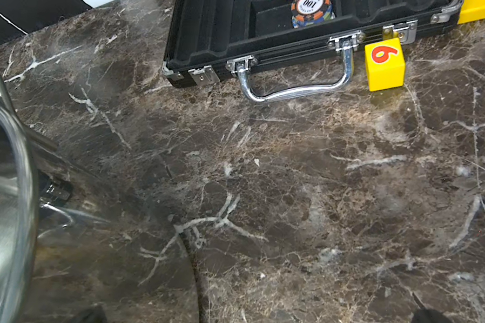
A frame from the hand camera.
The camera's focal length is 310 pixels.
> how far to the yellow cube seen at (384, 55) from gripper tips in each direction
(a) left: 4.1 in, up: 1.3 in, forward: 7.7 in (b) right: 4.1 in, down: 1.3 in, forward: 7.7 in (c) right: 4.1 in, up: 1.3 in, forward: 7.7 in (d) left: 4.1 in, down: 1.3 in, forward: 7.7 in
c
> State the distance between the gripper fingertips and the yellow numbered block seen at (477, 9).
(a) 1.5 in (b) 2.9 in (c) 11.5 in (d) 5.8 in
c
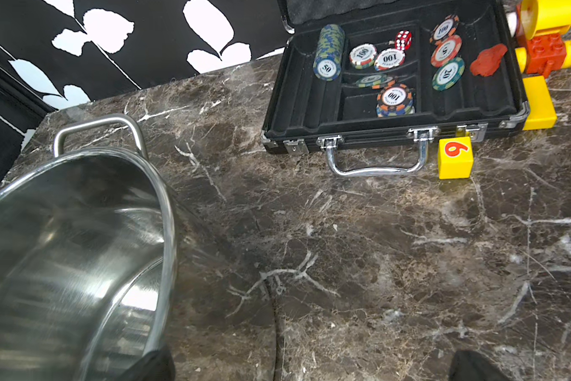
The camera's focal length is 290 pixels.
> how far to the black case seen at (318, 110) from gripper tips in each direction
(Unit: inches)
Right: 0.4 in, up: 0.7 in, forward: 12.5 in
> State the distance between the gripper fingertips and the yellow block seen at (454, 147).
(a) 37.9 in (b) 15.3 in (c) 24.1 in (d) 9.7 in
d
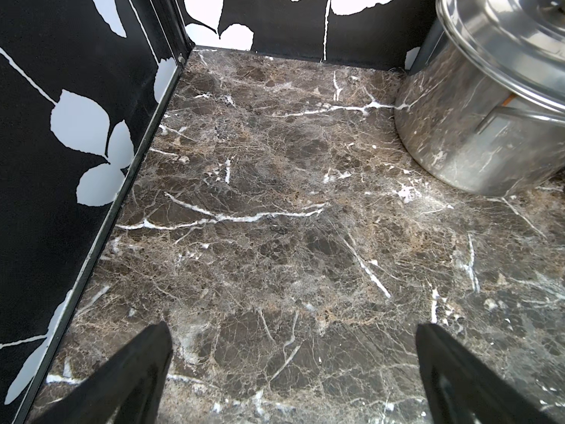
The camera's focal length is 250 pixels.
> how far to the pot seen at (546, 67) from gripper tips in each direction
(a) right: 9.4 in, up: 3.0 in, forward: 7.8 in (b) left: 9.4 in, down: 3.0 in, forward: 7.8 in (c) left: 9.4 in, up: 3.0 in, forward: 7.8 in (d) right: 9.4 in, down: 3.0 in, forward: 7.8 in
a
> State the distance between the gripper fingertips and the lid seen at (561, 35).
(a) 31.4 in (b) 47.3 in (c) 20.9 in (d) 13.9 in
d
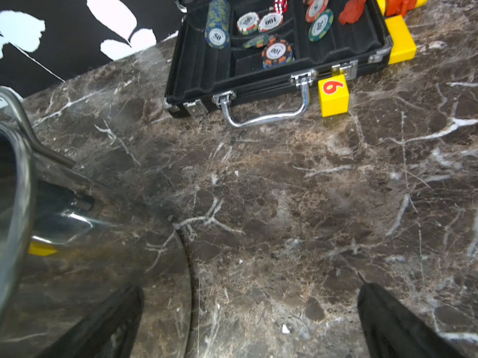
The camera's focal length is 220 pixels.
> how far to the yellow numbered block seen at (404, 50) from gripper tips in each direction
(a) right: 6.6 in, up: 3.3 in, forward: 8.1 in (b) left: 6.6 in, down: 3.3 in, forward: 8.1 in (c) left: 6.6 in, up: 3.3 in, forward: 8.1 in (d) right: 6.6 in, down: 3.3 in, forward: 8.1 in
a
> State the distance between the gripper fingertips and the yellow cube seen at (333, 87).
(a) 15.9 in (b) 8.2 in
b
